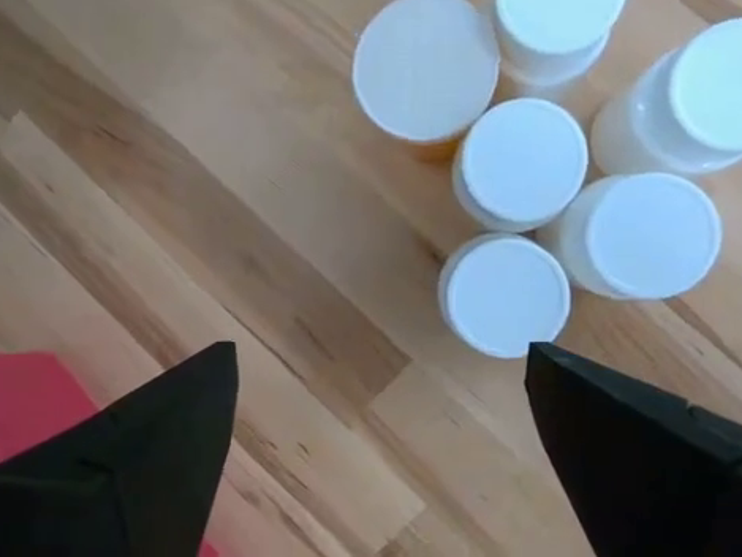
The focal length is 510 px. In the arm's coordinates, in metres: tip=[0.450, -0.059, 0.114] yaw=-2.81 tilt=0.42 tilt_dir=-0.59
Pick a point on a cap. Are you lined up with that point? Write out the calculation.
Cap: at (502, 288)
Spot straight below the gripper: (435, 306)
Gap right in the picture ≈ 0.024 m
Gap up in the picture ≈ 0.013 m
Picture right, in the arm's axes = (cos(yaw), sin(yaw)) = (cos(-2.81), sin(-2.81)) = (-0.946, -0.326)
Picture up, in the arm's axes = (-sin(yaw), cos(yaw)) = (0.326, -0.946)
Move = gap right × picture right + gap up × picture up = 0.024 × (-0.946, -0.326) + 0.013 × (0.326, -0.946) = (-0.018, -0.020) m
Goal = tip + move = (0.450, -0.059) + (-0.018, -0.020) = (0.432, -0.079) m
Length of the move = √((-0.018)² + (-0.020)²) = 0.027 m
Lined up (within 0.02 m)? 0.027 ≥ 0.02, so no
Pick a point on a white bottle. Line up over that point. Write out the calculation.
White bottle: at (720, 98)
Spot straight below the gripper: (435, 306)
Gap right in the picture ≈ 0.082 m
Gap up in the picture ≈ 0.065 m
Picture right, in the arm's axes = (cos(yaw), sin(yaw)) = (cos(-2.81), sin(-2.81)) = (-0.946, -0.326)
Picture up, in the arm's axes = (-sin(yaw), cos(yaw)) = (0.326, -0.946)
Move = gap right × picture right + gap up × picture up = 0.082 × (-0.946, -0.326) + 0.065 × (0.326, -0.946) = (-0.056, -0.088) m
Goal = tip + move = (0.450, -0.059) + (-0.056, -0.088) = (0.394, -0.147) m
Length of the move = √((-0.056)² + (-0.088)²) = 0.104 m
Lined up already (within 0.02 m)? 0.104 ≥ 0.02, so no
